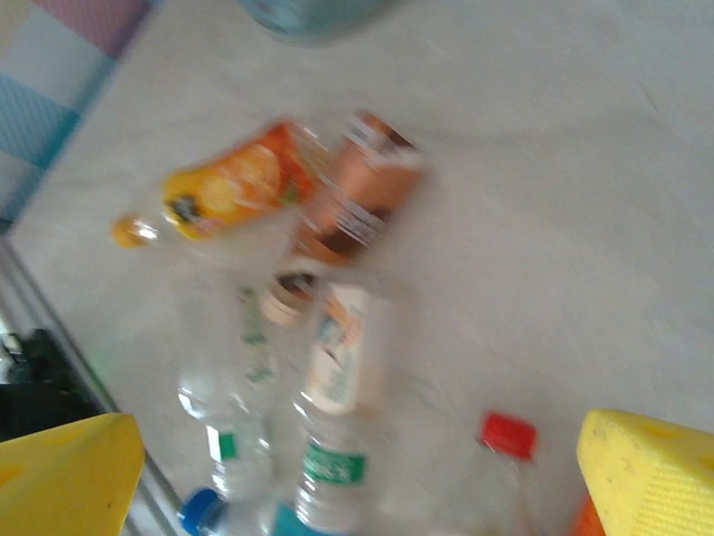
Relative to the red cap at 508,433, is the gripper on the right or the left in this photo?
left
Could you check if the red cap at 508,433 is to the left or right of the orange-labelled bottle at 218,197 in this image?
right
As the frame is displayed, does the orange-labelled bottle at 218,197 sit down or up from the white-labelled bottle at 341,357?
up
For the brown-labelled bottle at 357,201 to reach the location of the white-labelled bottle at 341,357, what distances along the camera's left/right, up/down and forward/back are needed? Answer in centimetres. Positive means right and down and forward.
[-1.0, +9.9, -2.6]
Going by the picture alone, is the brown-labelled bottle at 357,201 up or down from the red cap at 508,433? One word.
up
